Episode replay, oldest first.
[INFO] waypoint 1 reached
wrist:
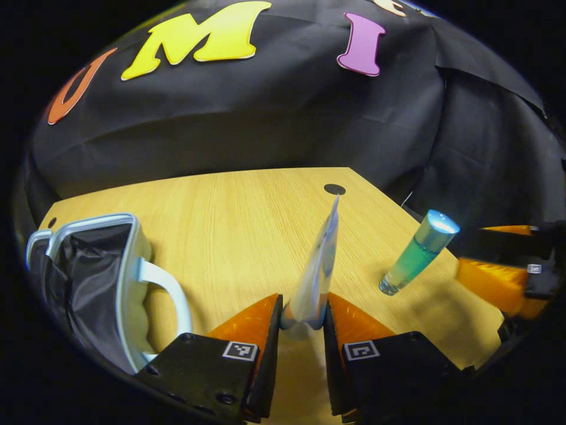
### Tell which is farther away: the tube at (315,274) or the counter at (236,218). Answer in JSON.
{"answer": "counter"}

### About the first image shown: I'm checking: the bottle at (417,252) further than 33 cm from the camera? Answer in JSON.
{"answer": false}

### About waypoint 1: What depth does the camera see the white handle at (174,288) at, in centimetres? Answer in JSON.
{"answer_cm": 16.3}

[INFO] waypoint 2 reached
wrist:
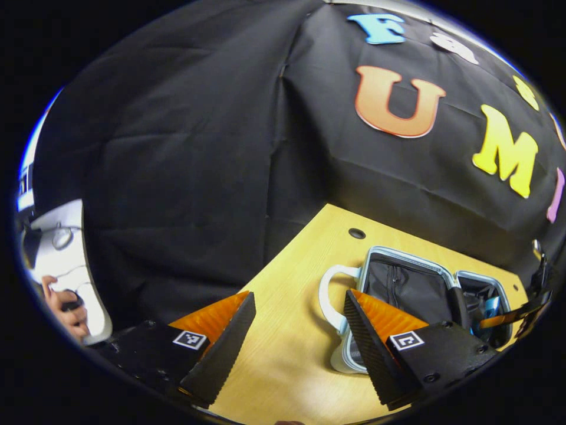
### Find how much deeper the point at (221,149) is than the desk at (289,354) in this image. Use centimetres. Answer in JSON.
{"answer_cm": 40.8}

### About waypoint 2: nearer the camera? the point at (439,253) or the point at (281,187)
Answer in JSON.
{"answer": "point at (439,253)"}

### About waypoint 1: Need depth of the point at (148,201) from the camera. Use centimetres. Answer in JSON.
{"answer_cm": 33.6}

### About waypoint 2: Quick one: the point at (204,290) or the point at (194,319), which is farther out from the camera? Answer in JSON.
{"answer": "point at (204,290)"}

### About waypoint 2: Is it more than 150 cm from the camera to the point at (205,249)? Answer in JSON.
{"answer": false}

